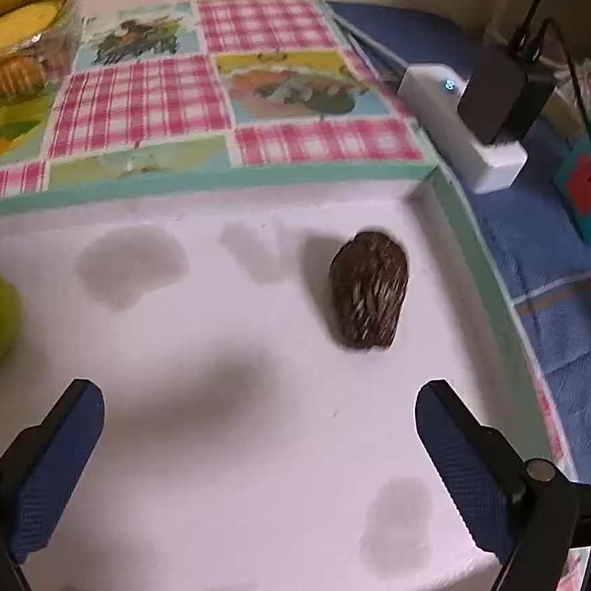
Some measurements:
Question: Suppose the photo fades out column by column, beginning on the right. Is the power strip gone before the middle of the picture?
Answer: yes

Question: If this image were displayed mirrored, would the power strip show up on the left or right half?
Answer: left

